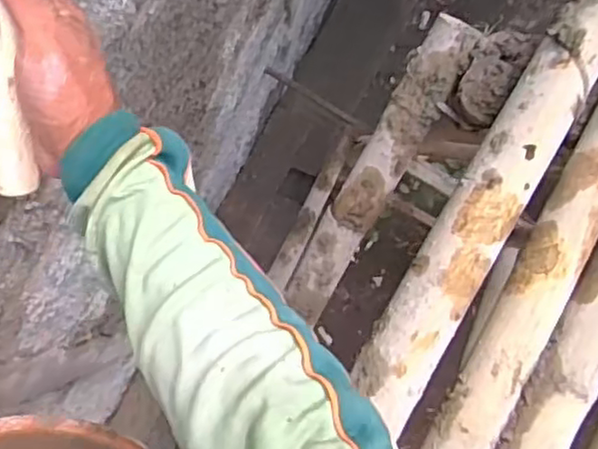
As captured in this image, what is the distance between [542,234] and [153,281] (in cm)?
42.3

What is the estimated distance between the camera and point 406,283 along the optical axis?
65.4 cm

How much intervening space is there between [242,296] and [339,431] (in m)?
0.09

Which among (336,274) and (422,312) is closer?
(422,312)

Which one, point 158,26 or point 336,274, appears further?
point 158,26

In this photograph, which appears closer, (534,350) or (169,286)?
(169,286)

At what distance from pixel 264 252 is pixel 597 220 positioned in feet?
7.17

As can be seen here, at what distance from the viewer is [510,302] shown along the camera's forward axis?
25.62 inches

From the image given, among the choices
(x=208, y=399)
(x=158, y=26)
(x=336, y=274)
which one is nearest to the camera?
(x=208, y=399)

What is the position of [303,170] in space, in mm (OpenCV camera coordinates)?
(18, -217, 2749)

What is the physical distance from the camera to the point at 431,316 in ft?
2.07

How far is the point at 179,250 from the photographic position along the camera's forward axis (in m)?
0.38

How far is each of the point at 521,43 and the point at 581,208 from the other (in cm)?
19.8

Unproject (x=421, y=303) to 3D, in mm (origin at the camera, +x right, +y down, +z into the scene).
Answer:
(113, 73, 634)

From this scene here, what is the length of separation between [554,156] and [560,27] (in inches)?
5.13

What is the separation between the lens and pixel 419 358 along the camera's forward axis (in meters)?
0.63

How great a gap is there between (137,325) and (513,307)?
39.4cm

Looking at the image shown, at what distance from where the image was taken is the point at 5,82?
39.5 centimetres

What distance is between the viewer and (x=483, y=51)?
0.73 m

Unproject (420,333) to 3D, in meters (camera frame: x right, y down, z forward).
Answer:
(0.111, 0.100, 0.630)

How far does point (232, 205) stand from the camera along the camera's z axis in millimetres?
2794

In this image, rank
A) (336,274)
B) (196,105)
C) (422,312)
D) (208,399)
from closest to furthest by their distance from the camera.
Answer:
(208,399) → (422,312) → (336,274) → (196,105)

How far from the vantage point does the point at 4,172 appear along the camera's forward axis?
41.7cm
